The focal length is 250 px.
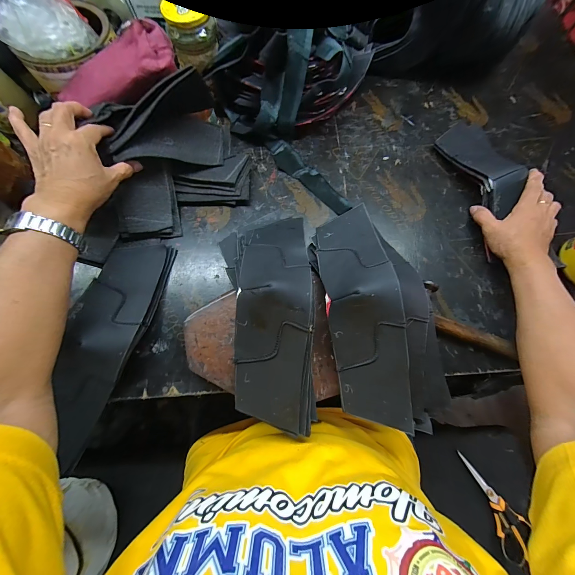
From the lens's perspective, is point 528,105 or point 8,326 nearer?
point 8,326

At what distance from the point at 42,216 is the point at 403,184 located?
50.6 cm

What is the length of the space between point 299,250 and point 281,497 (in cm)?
25.7

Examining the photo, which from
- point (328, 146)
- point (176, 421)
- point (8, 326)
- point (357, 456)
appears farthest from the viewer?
point (176, 421)

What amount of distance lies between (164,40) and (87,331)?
1.264ft

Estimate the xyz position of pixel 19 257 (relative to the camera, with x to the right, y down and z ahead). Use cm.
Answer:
(-25.6, -2.9, 23.5)

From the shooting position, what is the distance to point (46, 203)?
259 millimetres

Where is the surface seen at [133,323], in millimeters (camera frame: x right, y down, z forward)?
(-202, 47, 323)

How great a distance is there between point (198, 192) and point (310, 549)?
44.5 cm

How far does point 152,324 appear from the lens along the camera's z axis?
13.98 inches

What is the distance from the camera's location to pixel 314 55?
0.380 m

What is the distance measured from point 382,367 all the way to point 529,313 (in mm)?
204

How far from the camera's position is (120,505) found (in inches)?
17.55

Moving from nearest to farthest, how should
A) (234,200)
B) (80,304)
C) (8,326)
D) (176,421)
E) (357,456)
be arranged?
(8,326), (357,456), (80,304), (234,200), (176,421)

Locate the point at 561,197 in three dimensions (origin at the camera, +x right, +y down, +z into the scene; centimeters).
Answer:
(49.2, -16.2, 44.4)

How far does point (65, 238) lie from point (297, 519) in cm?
35.9

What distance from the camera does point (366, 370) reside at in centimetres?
29.4

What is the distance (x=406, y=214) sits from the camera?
42.0cm

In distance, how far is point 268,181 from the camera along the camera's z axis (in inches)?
17.02

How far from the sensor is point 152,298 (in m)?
0.350

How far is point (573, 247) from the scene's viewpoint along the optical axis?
1.221ft

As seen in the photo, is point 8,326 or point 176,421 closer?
point 8,326

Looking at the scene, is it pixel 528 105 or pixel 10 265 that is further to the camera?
pixel 528 105
